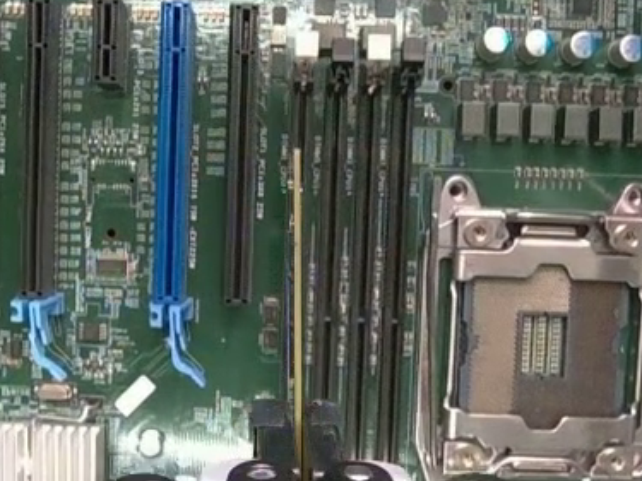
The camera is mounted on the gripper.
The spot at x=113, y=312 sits 21 centimetres from the camera.
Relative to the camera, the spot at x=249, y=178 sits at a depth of 20 centimetres.
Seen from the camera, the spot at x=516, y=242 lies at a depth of 21 centimetres.
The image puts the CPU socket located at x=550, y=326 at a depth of 22 centimetres.
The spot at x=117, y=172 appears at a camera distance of 20 centimetres.
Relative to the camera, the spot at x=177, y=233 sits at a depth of 20 centimetres.
